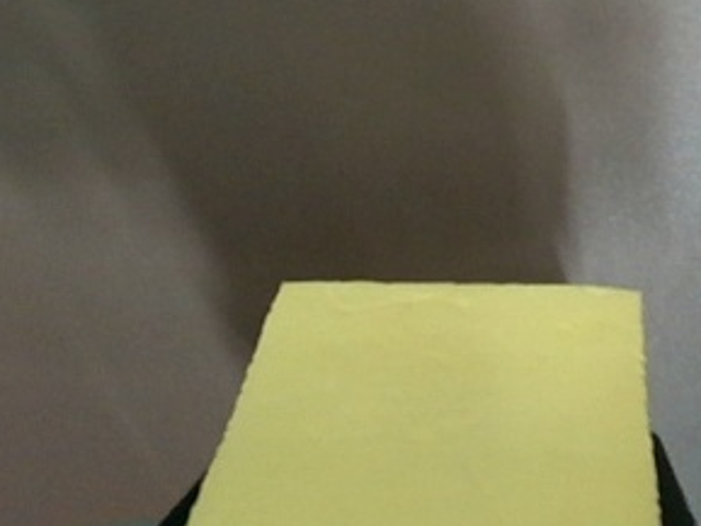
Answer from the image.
Input: Does the camera see point <81, 316> from a shorter distance than point <360, 151>?
Options: Yes | No
Output: No
Input: Could you estimate how far point <231, 212> is from the camera?
Options: 201 mm | 397 mm
Output: 201 mm
Input: Of point <593, 8> and point <352, 464>, is the latter farther from the camera?
Options: Yes | No
Output: No
Input: Tell me how far it is between point <360, 151> and point <81, 316>.
Options: 36 mm | 8 mm | 17 mm | 75 mm
Output: 75 mm
Input: Estimate the true distance between point <231, 212> and point <352, 464>.
Options: 123 mm | 88 mm
Output: 88 mm
Input: Estimate the camera's range to point <534, 49>.
Options: 430 mm | 110 mm | 273 mm | 173 mm
Output: 173 mm
Input: Depth reading at point <374, 1>?
Options: 174 mm | 318 mm | 96 mm
Output: 174 mm
Input: What's the as-the-crow-flies distance from point <374, 1> to point <534, 49>?
Options: 47 mm | 32 mm
Output: 32 mm
